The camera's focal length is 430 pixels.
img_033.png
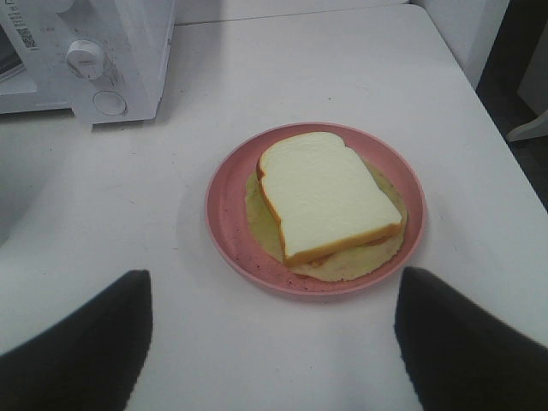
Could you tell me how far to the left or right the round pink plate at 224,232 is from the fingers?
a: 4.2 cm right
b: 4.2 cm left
b
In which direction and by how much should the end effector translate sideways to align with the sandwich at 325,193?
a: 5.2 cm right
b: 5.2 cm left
a
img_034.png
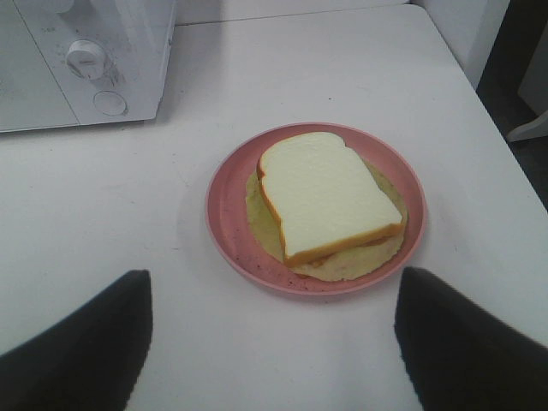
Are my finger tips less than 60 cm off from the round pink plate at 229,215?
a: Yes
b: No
a
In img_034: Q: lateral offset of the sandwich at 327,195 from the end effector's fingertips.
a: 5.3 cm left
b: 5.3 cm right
b
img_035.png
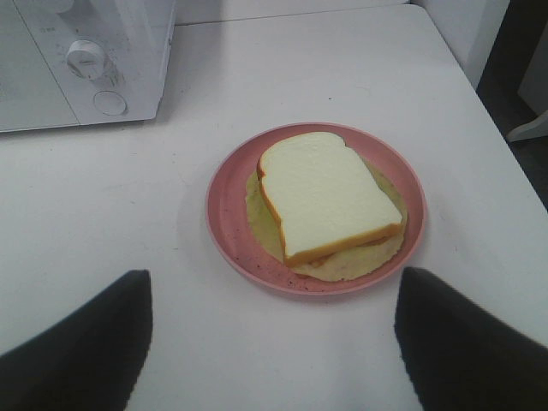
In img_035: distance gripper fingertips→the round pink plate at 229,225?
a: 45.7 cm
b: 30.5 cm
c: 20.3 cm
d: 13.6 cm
b
